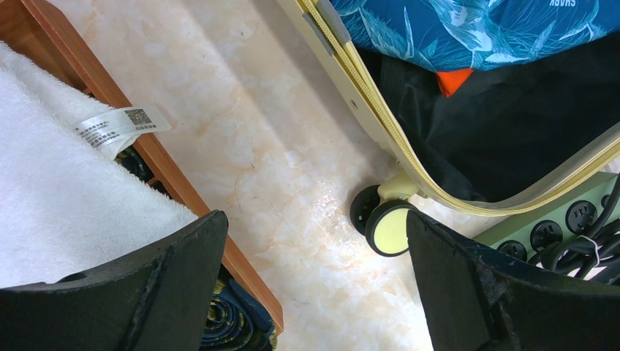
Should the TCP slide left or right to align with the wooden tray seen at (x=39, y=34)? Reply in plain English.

Left!

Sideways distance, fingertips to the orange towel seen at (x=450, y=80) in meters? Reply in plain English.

For the orange towel seen at (x=450, y=80): 0.125 m to the right.

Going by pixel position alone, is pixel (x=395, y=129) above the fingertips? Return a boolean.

True.

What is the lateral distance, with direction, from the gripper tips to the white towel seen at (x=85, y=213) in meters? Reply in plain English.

0.146 m to the left or so.

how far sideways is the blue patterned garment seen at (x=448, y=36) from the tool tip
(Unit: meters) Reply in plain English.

Approximately 0.107 m to the right.

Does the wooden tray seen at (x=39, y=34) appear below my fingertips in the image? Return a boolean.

False.

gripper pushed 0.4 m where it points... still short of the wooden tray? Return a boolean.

False

